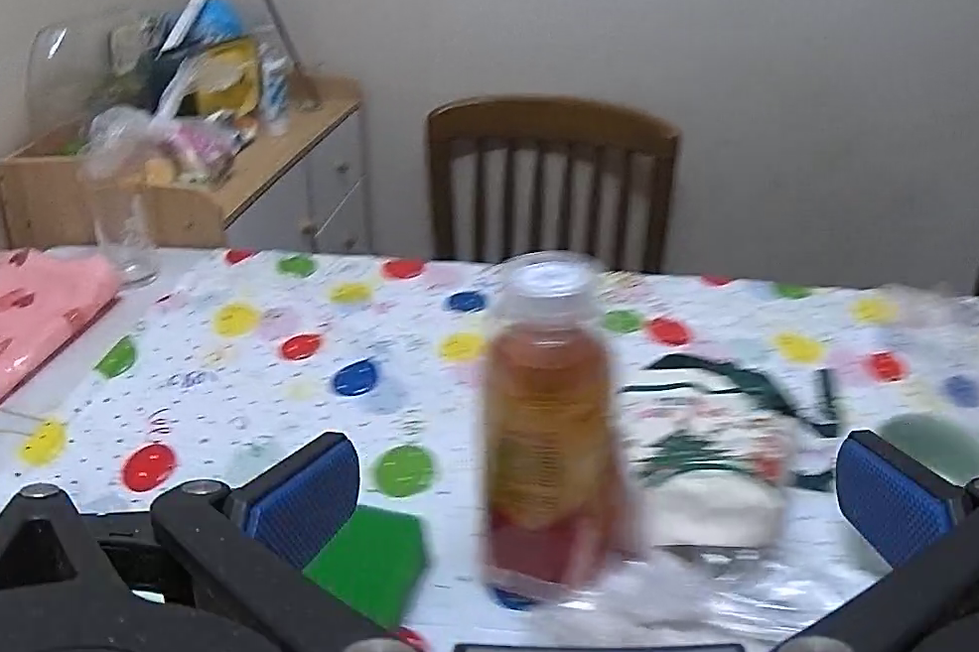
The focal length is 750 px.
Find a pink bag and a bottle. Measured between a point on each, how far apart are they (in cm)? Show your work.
Pink bag: at (12, 310), depth ≈ 55.8 cm
Bottle: at (553, 475), depth ≈ 33.4 cm
Gap across the image ≈ 55.1 cm
Depth gap = 55.8 − 33.4 = 22.4 cm
Total distance = √(gap across the image² + depth gap²) = √(55.1² + 22.4²) = 59.5 cm
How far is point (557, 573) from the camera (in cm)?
36.0
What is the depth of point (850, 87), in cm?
131.8
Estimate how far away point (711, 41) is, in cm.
128.0
